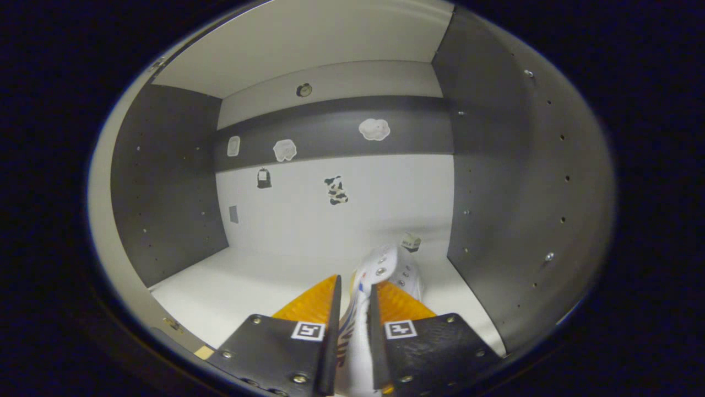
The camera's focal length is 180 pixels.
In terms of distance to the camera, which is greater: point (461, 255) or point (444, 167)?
Point (444, 167).
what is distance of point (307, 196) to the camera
~12.2 inches.
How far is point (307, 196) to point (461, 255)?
~11.3 inches.
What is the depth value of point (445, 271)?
~9.8 inches.
